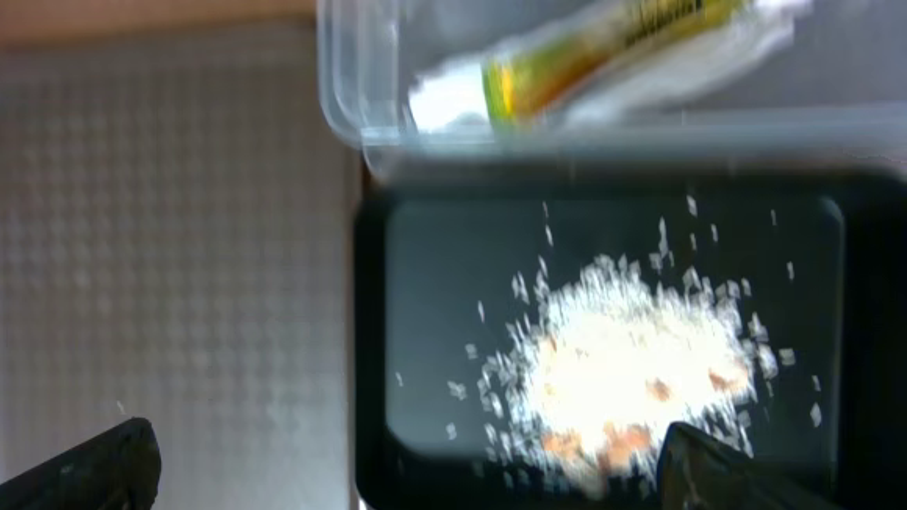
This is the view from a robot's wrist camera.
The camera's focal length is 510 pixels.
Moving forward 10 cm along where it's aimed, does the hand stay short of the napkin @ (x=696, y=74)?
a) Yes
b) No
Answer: a
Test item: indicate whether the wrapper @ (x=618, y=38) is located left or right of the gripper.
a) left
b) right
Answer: b
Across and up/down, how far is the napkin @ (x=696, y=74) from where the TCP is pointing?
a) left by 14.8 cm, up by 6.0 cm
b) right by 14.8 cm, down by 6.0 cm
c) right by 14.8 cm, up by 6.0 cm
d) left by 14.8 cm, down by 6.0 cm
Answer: c
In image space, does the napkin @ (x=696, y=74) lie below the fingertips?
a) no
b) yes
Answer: a
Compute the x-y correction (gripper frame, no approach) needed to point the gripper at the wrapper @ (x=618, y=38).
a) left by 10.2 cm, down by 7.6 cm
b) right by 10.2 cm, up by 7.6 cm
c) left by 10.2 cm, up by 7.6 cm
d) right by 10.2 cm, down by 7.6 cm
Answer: b
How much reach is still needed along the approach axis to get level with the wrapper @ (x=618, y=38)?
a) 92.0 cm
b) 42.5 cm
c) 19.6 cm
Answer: c
